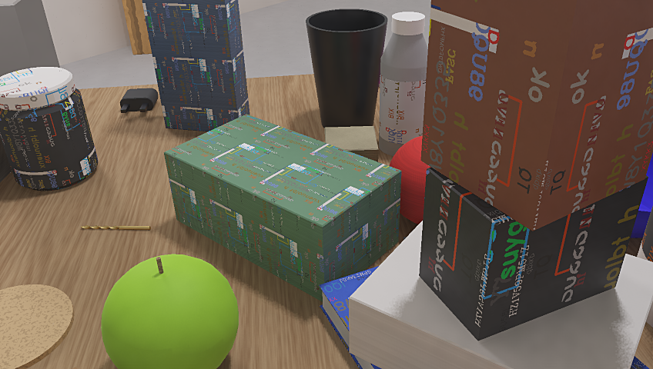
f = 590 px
The camera sees the spot at pixel column 253, row 243 at a depth of 44.1 cm.
From the viewpoint of this photo, the plug at column 138, row 100 is 69.5 cm away.
Relative to the box at column 286, row 201, the cup at column 346, row 64 is further back by 18.2 cm.
In this image, the depth of the spot at pixel column 158, row 21 is roughly 59.5 cm.
The jar at column 45, row 128 has a depth from the camera of 51.8 cm.
Measured in 3D, the distance from the cup at column 346, row 64 to the plug at column 138, row 100 is 26.4 cm.
Of the spot at pixel column 433, row 187 and the spot at pixel column 340, row 178, the camera is closer to the spot at pixel column 433, row 187.
In this image, the depth of the spot at pixel column 248, row 315 is roughly 40.6 cm.
